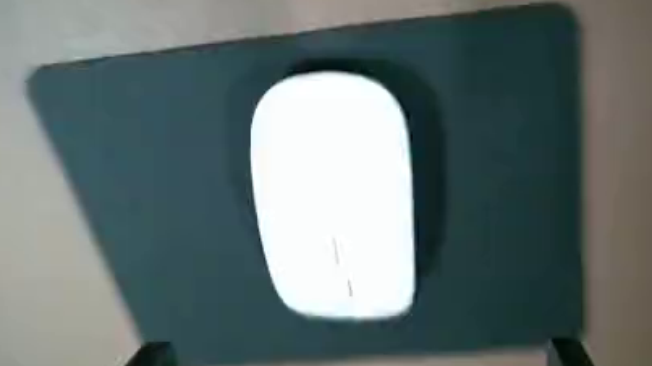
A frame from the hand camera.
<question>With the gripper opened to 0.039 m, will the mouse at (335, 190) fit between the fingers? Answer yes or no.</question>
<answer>No.</answer>
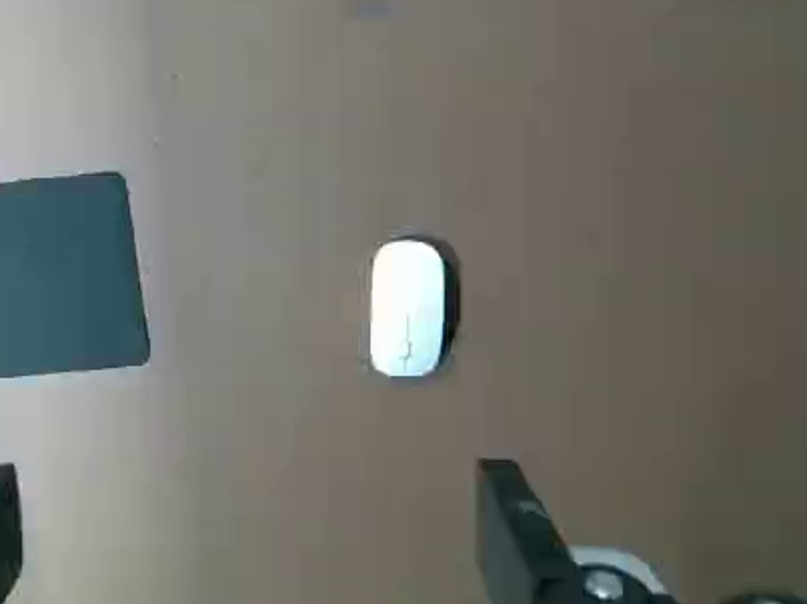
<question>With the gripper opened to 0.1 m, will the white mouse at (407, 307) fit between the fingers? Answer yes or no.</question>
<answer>Yes.</answer>
